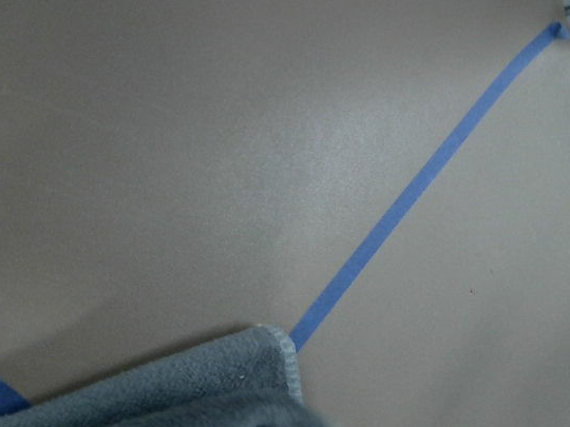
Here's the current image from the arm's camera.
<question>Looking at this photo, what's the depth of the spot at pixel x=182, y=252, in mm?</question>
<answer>Somewhere near 199 mm.</answer>
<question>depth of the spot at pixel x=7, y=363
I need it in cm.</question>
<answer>Close to 16.8 cm.</answer>
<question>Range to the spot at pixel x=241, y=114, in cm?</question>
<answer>Around 21.2 cm.</answer>
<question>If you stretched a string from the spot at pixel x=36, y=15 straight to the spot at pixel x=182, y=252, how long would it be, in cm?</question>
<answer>Somewhere around 10.1 cm.</answer>
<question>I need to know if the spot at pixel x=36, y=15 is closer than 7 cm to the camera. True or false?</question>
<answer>false</answer>
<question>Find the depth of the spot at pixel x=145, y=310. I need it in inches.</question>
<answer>Around 7.6 in.</answer>
